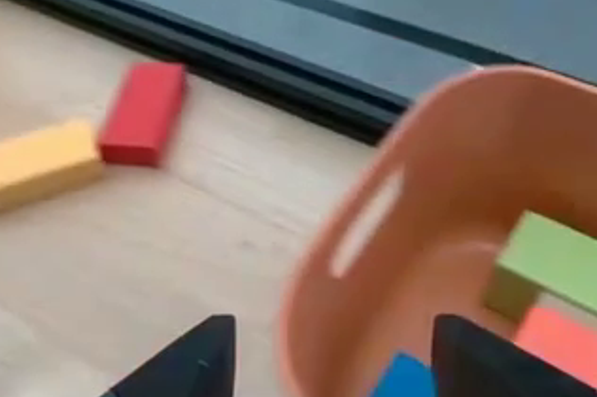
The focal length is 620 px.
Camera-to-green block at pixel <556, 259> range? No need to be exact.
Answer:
9 inches.
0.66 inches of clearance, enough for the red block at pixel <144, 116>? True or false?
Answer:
False.
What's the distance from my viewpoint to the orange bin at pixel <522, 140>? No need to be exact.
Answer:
9 inches.
